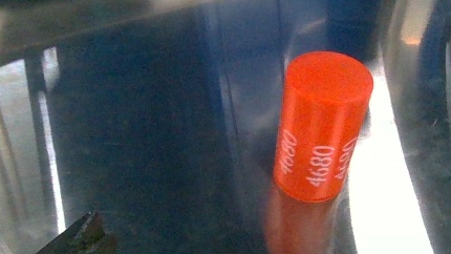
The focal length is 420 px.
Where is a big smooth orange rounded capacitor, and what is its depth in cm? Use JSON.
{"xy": [328, 85], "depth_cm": 22.8}
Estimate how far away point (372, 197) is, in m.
0.282
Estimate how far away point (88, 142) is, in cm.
30.9
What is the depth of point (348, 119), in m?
0.227
